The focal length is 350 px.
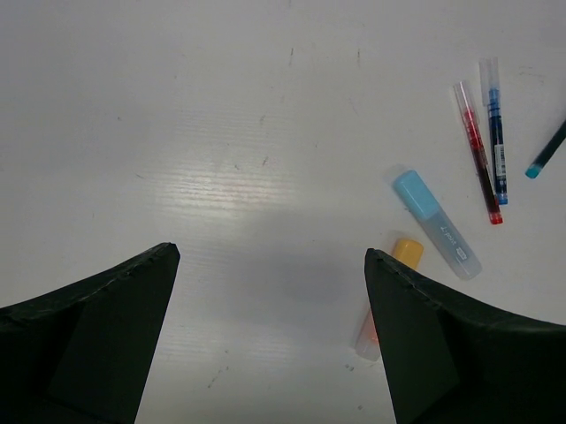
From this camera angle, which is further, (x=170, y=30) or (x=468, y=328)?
(x=170, y=30)

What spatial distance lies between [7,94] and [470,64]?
438mm

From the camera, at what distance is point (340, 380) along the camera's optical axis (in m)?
0.33

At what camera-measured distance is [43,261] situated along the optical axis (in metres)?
0.32

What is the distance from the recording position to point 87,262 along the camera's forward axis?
1.048 ft

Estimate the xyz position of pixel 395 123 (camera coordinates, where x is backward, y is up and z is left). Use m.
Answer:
(-0.331, 0.088, -0.108)

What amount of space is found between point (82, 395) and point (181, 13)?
13.31 inches

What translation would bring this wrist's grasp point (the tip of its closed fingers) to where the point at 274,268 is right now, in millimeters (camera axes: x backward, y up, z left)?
(-177, -34, 2)

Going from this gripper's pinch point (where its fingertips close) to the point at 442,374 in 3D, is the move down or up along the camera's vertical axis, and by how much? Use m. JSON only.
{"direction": "down", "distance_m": 0.019}

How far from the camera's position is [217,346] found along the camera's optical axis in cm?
32.4

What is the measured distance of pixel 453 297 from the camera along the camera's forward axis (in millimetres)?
91

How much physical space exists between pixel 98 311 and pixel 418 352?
0.275 ft

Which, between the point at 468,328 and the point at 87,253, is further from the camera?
the point at 87,253

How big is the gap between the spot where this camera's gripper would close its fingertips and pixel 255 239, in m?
0.18

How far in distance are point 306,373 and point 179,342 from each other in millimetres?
123

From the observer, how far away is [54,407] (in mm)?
75

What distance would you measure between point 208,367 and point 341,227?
181 mm

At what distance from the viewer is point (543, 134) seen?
1.104 feet

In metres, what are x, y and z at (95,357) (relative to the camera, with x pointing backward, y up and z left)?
(-0.087, -0.036, 0.048)

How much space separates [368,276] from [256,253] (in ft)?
0.63

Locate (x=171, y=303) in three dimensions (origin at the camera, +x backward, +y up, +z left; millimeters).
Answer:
(-323, -82, 104)

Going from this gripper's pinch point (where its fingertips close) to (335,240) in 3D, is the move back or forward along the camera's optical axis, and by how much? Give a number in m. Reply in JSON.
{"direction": "forward", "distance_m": 0.179}

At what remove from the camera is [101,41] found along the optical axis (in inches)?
12.60

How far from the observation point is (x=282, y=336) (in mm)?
327
